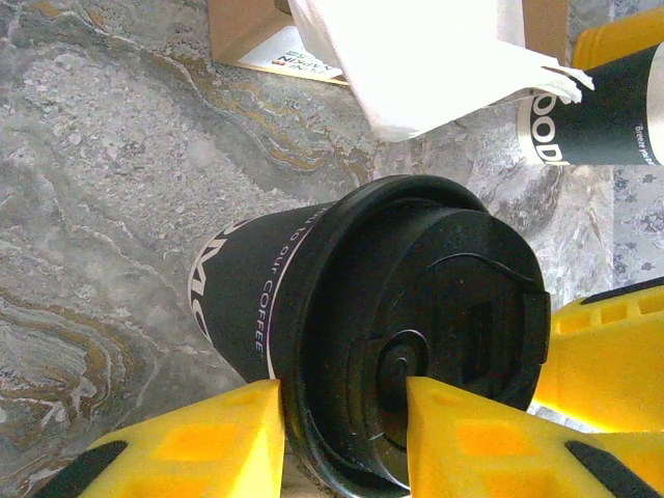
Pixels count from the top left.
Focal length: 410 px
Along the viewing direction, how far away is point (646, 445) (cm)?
8.6 cm
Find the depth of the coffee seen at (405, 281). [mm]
94 mm
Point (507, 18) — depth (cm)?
26.7 cm
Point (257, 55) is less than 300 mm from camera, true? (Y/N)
Y
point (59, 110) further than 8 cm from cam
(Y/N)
Y
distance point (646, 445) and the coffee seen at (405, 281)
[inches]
2.4 in
